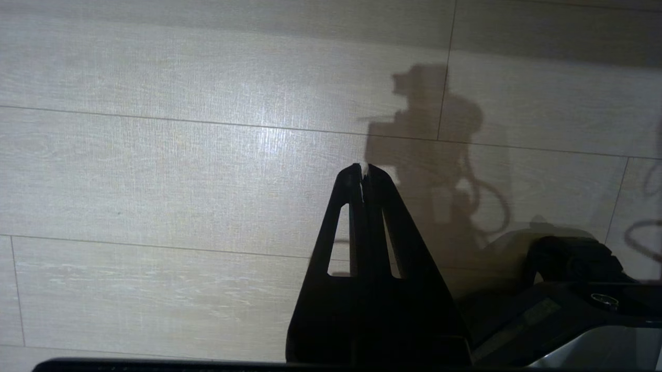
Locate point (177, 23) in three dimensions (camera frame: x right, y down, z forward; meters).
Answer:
(-0.208, -0.220, 0.464)

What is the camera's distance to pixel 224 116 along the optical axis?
1.605ft

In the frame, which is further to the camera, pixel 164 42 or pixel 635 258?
pixel 635 258

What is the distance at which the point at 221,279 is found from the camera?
21.36 inches

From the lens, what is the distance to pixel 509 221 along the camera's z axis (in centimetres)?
52.0

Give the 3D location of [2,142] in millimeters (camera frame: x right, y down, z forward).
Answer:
(-483, -64, 502)

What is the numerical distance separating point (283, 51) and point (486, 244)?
418mm

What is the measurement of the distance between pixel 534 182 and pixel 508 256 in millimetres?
122

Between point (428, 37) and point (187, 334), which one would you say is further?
point (187, 334)

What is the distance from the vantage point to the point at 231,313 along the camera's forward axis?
0.555 m

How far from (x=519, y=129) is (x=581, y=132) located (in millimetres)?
91

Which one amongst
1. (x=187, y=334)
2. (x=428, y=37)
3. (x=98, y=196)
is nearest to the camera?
(x=428, y=37)

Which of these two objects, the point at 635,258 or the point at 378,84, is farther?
the point at 635,258

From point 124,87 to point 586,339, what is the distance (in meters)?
0.609

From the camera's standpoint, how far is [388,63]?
0.474 metres

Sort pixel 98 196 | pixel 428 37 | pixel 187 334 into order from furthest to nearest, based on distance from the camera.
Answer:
pixel 187 334 > pixel 98 196 > pixel 428 37

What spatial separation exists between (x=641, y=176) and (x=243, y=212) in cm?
60.0

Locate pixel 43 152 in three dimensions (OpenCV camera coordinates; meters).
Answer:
(-0.425, -0.049, 0.504)

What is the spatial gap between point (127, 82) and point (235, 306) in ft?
1.226

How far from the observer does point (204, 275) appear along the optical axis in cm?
54.1

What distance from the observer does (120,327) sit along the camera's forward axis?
1.846ft

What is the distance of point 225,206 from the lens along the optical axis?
51.7cm

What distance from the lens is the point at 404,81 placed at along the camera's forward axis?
47.9 cm
